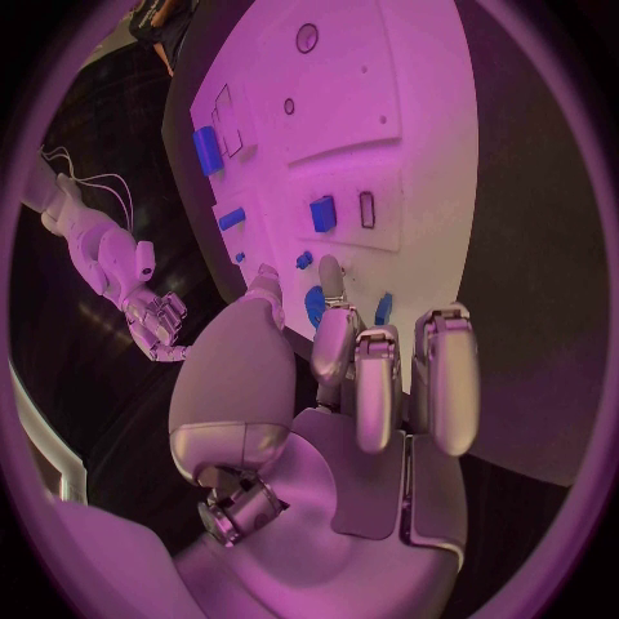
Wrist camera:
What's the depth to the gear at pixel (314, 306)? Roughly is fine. ~22 cm
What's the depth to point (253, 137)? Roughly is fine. ~15 cm
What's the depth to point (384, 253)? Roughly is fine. ~14 cm
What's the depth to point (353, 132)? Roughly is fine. ~10 cm
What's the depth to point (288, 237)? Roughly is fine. ~21 cm
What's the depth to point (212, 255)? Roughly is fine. ~46 cm
